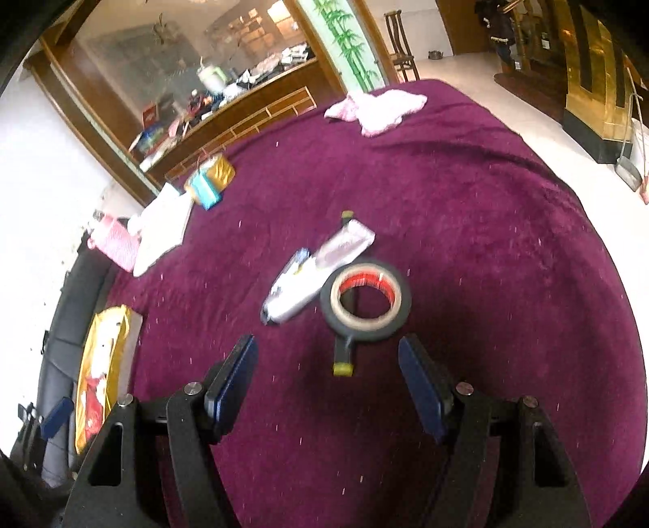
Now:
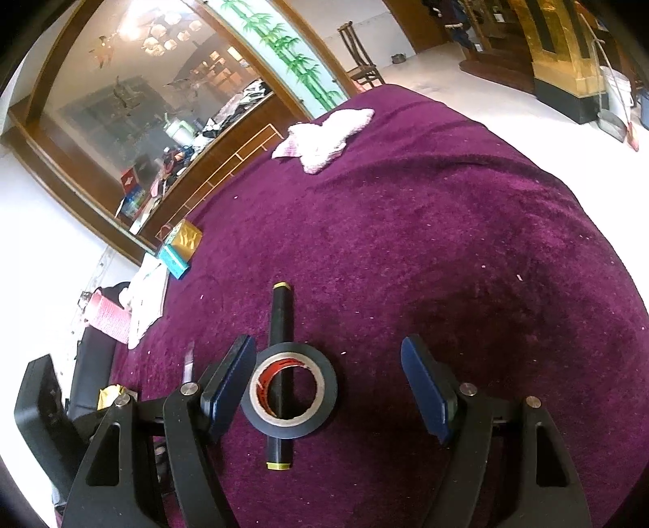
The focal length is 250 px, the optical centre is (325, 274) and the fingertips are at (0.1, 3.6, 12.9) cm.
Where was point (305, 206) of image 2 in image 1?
[362, 159]
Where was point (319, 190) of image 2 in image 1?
[376, 150]
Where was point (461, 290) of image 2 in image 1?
[499, 240]
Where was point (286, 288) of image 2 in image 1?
[349, 218]
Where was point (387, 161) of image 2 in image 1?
[444, 142]
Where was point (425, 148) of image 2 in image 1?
[476, 140]
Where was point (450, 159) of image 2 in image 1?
[496, 154]
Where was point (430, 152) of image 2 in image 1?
[481, 144]
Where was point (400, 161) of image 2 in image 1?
[455, 144]
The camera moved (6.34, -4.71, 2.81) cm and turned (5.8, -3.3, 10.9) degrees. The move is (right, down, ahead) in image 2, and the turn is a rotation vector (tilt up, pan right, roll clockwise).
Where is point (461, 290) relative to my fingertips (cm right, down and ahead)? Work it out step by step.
In image 1: (499, 240)
Lens distortion: too large to triangulate
Depth ≈ 13.0 cm
Right of the camera ≈ 7.9 cm
Down from the camera ≈ 0.9 cm
From the fingertips = (right, down, depth) - fingertips = (7.9, 0.9, 13.0) - (0.1, 3.6, 12.9) = (7.8, -2.7, 0.1) cm
Between the fingers? no
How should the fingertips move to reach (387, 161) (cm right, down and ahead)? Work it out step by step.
In image 1: (444, 142)
Lens distortion: too large to triangulate
Depth ≈ 21.8 cm
Right of the camera ≈ 6.0 cm
Down from the camera ≈ -10.9 cm
From the fingertips = (right, down, depth) - fingertips = (6.0, -10.9, 21.8) - (0.1, 3.6, 12.9) = (5.9, -14.5, 8.9) cm
Between the fingers? no
